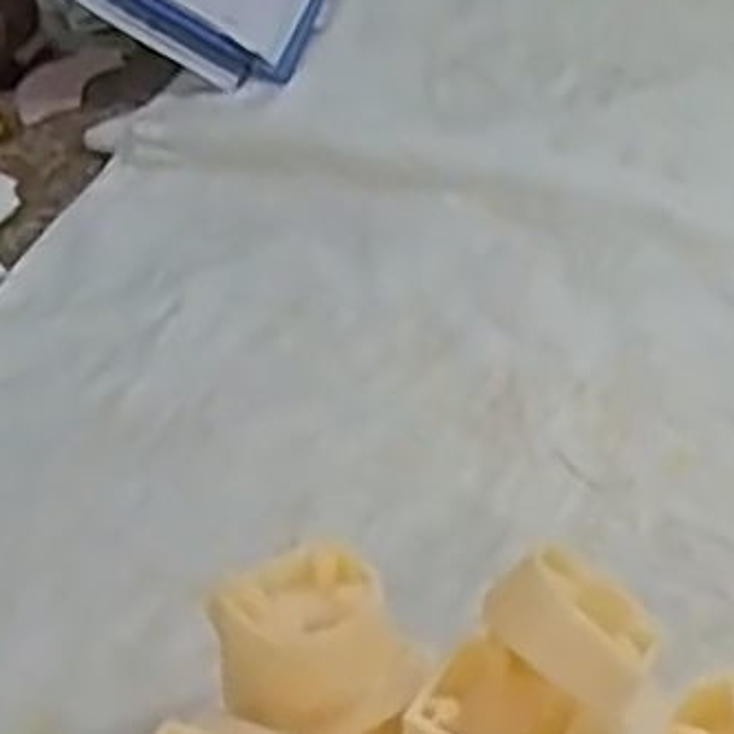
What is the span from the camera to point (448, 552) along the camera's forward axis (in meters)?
0.544

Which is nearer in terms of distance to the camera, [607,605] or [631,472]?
[607,605]

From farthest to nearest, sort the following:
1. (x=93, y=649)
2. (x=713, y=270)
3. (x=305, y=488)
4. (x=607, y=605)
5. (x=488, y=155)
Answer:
(x=488, y=155)
(x=713, y=270)
(x=305, y=488)
(x=93, y=649)
(x=607, y=605)

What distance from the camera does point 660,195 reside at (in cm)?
71.8

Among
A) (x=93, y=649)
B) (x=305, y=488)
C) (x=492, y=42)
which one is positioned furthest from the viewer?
(x=492, y=42)

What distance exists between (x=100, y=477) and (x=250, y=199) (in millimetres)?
221

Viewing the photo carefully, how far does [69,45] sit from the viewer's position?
3.289ft

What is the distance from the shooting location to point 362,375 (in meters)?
0.631

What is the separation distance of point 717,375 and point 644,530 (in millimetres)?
106

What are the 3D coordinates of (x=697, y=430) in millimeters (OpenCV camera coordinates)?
(142, 27, 586)

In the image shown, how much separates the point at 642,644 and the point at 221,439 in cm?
25.2

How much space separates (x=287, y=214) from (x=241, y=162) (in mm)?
70

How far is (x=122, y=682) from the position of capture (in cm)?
50.7

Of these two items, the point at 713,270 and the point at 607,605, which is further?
the point at 713,270

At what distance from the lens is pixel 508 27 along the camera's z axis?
0.926 metres

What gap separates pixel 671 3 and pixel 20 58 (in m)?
0.460

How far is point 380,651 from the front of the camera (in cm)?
41.5

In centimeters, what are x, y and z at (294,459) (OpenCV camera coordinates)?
(-3.1, 3.9, 58.4)

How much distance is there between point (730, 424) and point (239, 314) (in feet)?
0.808

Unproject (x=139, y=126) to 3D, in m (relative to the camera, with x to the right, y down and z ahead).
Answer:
(-0.139, -0.147, 0.829)

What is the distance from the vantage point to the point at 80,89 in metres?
0.908

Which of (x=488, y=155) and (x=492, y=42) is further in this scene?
(x=492, y=42)

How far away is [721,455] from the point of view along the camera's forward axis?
573mm
